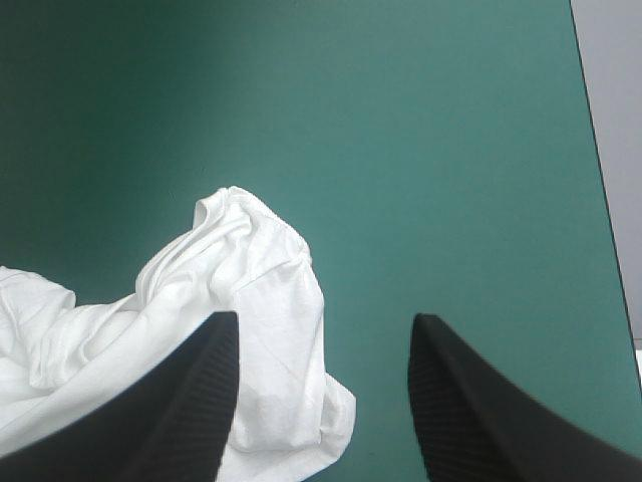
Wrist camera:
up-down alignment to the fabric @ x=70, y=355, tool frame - 16 cm down
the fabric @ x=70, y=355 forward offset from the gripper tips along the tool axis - 22 cm
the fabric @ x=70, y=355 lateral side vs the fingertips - Left
